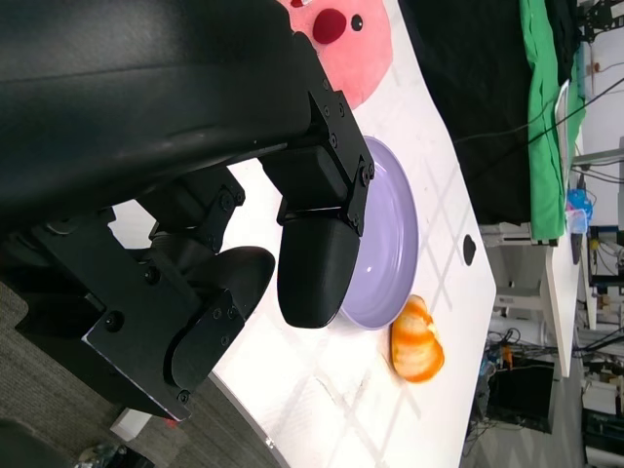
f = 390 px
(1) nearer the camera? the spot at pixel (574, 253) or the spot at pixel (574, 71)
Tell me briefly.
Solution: The spot at pixel (574, 71) is closer.
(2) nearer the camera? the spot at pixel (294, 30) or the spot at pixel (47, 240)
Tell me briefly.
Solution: The spot at pixel (47, 240) is closer.
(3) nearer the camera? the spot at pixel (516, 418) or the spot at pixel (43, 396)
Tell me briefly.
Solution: The spot at pixel (43, 396) is closer.
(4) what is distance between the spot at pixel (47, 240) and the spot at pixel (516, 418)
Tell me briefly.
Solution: Around 3.280 m, point to point.
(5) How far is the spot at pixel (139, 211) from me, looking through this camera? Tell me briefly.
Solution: 0.234 m from the camera.
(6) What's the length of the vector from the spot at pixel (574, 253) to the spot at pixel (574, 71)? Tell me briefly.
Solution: Just about 0.675 m.
